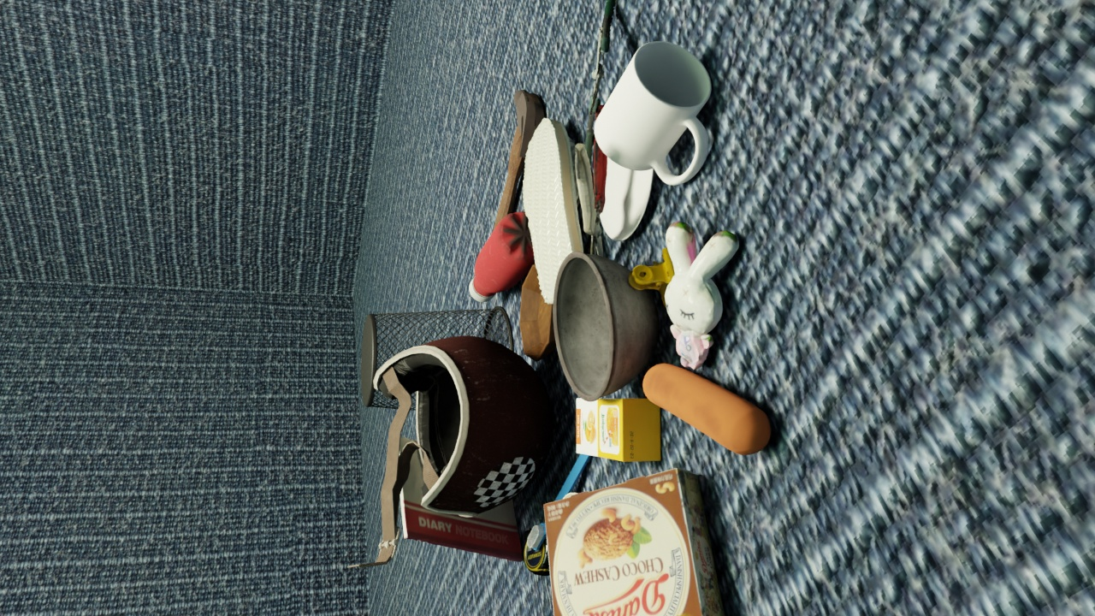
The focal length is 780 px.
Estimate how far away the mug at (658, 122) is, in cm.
70.2
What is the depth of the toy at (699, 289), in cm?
65.8
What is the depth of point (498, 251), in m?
1.115
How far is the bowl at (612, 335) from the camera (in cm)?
76.8
